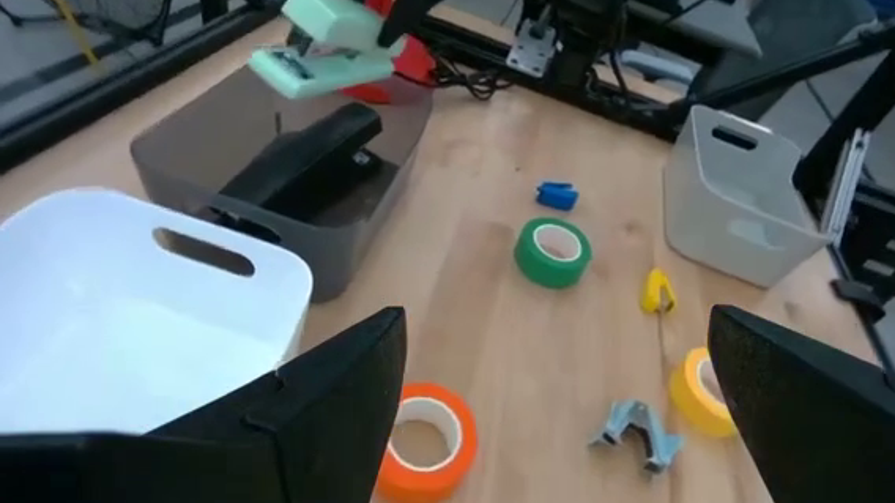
Which way, right or left, should the yellow tape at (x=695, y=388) be pushed, as seen from the camera, to bring it to the middle of the picture?
1) left 2) right
Answer: 1
If the photo is flipped horizontally, on which side of the yellow tape would the green tape roll appear: right or left?
1) left 2) right
Answer: 2
Sweeping your gaze up the frame from its lower edge, which would you notice first, the yellow tape or the green tape roll?
1) the yellow tape 2) the green tape roll
Answer: 1
